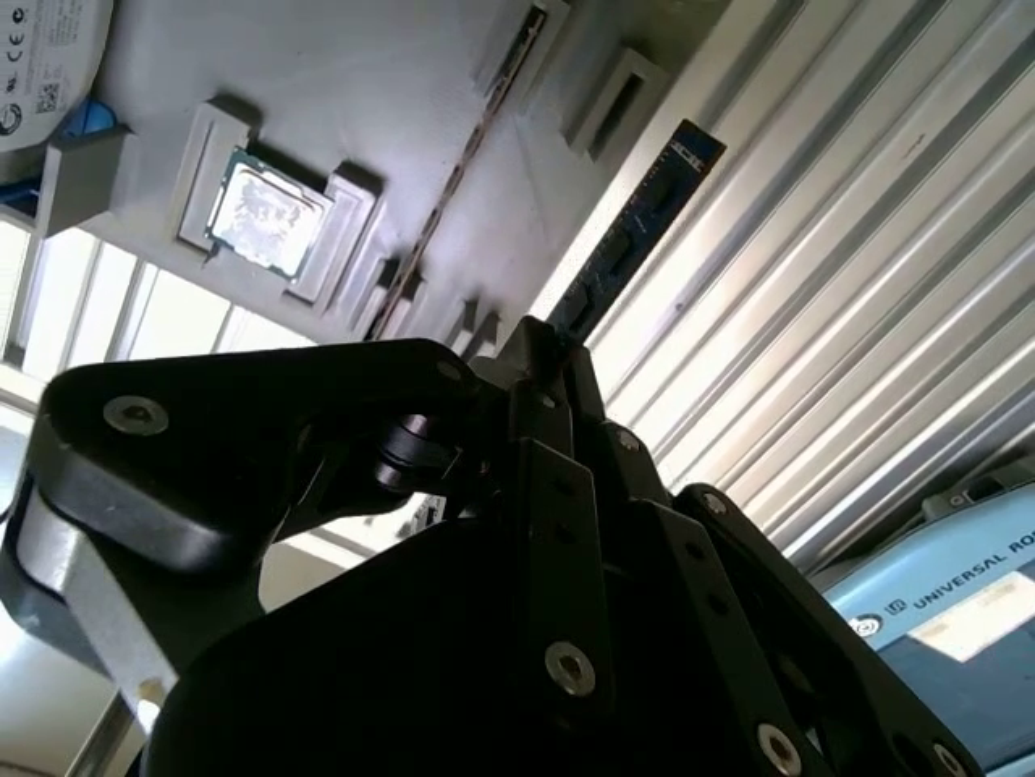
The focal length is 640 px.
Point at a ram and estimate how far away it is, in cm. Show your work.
Location: (639, 212)
Edges: (567, 332), (705, 133)
Size in the image = sqrt((705 - 567)^2 + (332 - 133)^2) = 242 px
Actual size ≈ 5.2 cm
Depth = focal length * actual size / size in the image = 640 * 5.2 / 242 = 13.8 cm
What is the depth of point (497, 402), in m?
0.118
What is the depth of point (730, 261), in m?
0.256
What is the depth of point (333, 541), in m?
0.340
